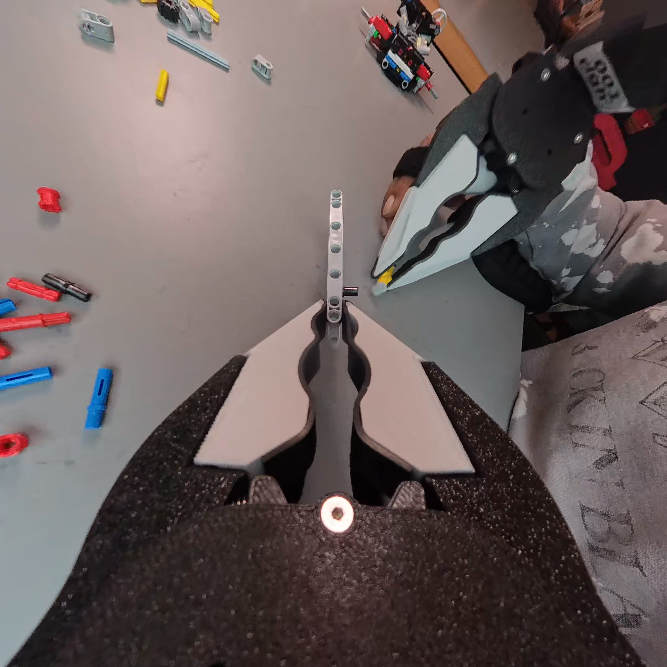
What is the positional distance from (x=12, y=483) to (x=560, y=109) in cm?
32.4

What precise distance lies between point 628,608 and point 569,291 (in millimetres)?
316

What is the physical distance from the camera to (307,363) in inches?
3.94

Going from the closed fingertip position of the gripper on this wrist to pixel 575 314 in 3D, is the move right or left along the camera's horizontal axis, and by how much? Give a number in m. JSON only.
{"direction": "right", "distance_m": 0.358}

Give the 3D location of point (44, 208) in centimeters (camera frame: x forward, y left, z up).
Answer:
(12.3, 12.7, 5.5)

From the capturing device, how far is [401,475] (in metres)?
0.065

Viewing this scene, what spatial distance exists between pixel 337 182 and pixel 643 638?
360 mm

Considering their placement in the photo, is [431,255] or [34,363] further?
[431,255]

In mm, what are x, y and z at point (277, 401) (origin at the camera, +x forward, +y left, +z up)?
(80, 16, -19)

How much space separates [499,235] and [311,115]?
190 mm

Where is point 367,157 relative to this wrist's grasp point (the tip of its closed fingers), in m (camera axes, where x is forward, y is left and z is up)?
(0.121, -0.033, 0.157)

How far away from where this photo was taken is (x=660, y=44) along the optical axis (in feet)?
0.362

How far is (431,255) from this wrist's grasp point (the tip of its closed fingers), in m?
0.095

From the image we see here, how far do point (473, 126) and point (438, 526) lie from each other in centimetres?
21.7

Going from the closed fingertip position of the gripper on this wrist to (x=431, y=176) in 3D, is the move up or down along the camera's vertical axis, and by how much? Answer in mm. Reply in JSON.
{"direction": "up", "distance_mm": 88}

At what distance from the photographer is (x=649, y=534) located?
17.6cm

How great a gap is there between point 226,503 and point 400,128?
39.6 cm

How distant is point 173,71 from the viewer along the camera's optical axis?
184mm

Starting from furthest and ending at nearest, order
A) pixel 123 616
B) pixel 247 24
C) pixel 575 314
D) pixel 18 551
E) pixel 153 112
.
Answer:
pixel 575 314 → pixel 247 24 → pixel 153 112 → pixel 18 551 → pixel 123 616

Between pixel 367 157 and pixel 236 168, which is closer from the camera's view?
pixel 236 168

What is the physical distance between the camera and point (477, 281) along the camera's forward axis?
316mm

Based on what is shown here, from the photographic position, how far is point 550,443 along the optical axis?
0.234m

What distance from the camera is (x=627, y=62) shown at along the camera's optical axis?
0.130 meters

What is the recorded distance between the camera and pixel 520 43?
28.93 inches

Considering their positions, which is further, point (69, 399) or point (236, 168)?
point (236, 168)

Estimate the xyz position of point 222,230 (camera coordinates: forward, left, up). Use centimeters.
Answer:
(17.0, 6.7, 6.3)

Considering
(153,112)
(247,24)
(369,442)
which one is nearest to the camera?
(369,442)
